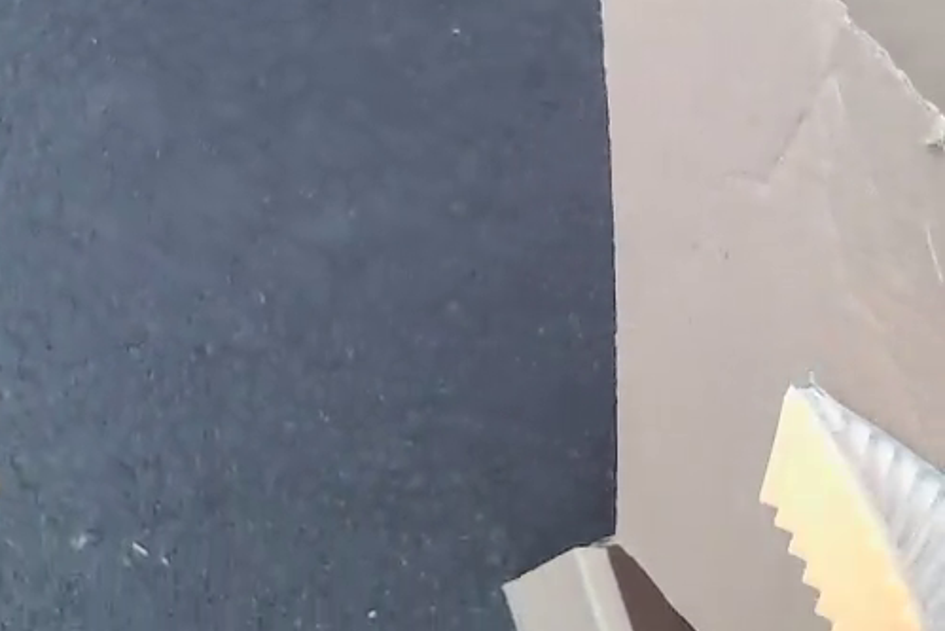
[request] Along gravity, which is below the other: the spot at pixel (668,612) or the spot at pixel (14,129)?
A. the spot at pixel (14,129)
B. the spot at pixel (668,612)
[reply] A
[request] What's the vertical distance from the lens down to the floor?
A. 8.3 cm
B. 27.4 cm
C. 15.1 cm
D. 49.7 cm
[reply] B
